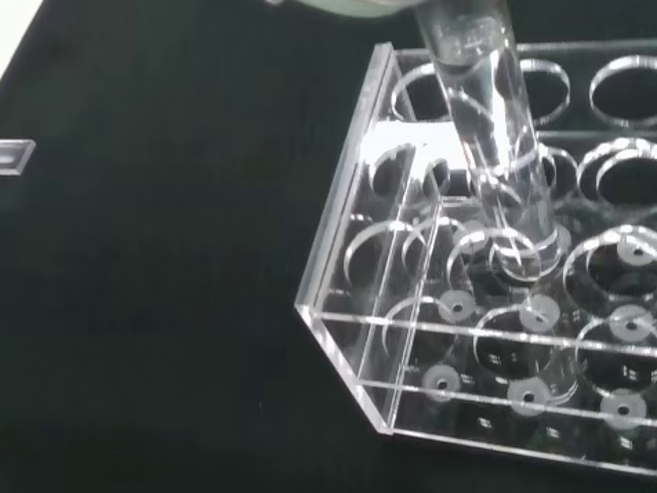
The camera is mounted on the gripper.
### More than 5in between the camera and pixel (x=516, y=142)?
Yes.

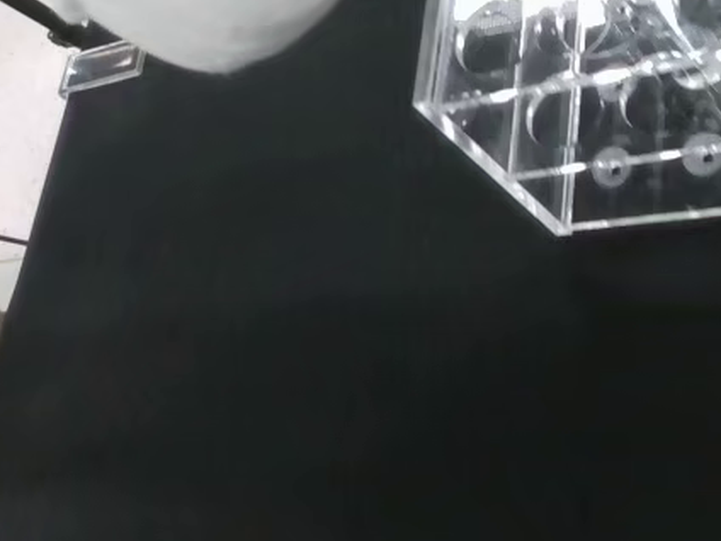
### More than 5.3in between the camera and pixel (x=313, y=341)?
Yes.

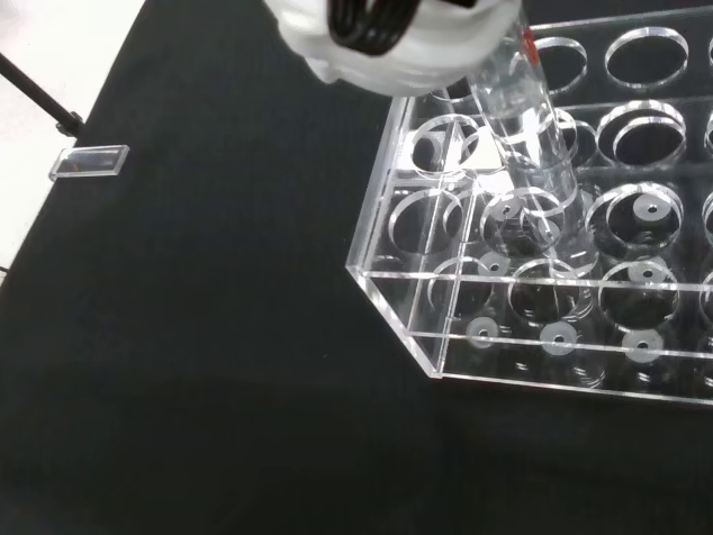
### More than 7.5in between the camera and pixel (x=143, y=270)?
Yes.

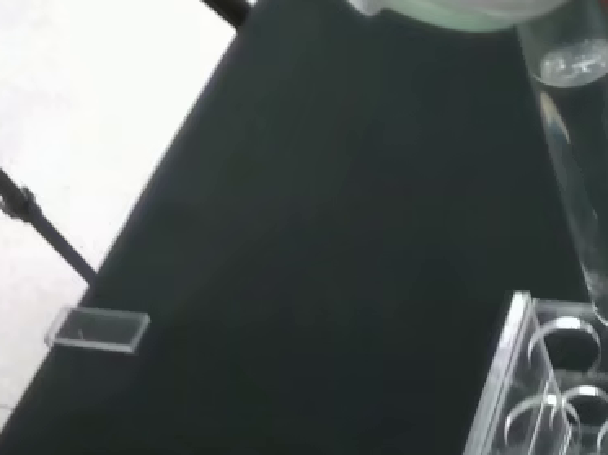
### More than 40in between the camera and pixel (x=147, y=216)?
No.

